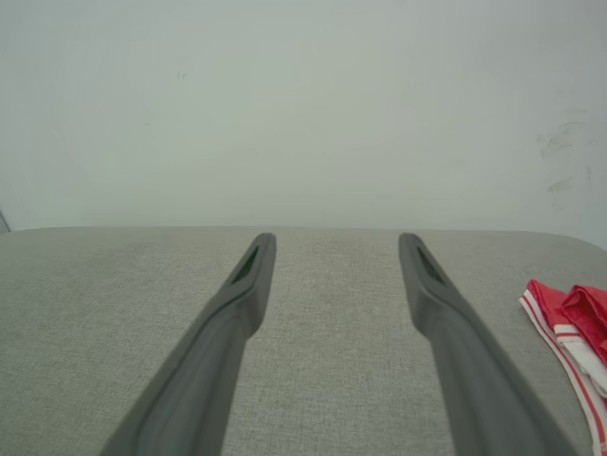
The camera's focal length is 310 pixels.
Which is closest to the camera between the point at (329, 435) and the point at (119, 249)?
the point at (329, 435)

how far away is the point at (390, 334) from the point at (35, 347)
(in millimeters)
about 331 mm

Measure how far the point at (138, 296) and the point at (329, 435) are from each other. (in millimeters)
about 259 mm

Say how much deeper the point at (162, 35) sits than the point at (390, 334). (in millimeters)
about 334 mm

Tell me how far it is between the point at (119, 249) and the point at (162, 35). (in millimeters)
about 426 mm

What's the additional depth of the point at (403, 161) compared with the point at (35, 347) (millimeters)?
about 303 mm

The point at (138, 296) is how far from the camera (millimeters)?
about 356 mm

